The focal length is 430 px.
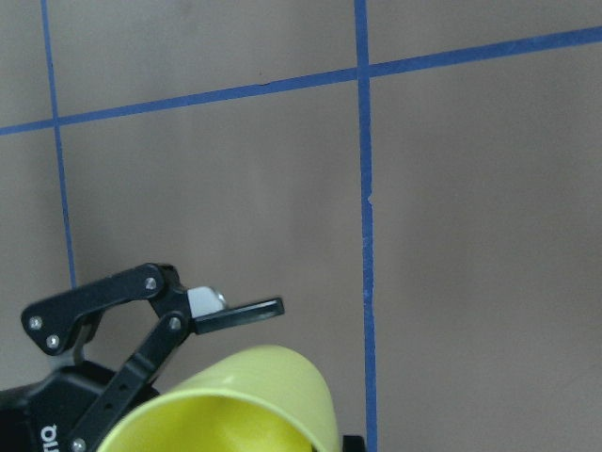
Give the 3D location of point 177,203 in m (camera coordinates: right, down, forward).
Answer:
(-0.131, -0.022, 0.461)

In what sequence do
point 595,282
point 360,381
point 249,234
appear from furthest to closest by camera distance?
point 249,234
point 360,381
point 595,282

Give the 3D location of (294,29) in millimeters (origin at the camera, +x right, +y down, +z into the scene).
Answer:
(-5, -169, 376)

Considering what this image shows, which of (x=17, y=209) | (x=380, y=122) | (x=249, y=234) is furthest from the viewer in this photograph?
(x=17, y=209)

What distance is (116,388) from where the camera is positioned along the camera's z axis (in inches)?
7.48

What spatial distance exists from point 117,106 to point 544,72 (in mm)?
418

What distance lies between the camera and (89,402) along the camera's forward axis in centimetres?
19.5

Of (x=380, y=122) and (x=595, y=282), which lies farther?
(x=380, y=122)

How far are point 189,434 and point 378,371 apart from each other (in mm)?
239

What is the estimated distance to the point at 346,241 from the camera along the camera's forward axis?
14.87 inches

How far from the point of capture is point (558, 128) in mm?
297

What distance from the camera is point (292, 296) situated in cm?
41.0

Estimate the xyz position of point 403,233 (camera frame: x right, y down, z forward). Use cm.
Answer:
(8.3, 0.7, 35.5)

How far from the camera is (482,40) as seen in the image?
0.312 m

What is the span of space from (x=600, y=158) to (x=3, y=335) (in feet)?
2.533

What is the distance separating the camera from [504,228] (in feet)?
1.050

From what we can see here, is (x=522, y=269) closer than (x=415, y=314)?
Yes

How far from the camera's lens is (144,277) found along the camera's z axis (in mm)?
208

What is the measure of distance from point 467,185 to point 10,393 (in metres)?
0.309

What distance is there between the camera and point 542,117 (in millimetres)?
301

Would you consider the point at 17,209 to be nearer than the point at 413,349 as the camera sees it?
No

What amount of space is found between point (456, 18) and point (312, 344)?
0.296 m

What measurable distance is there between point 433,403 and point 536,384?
81 mm
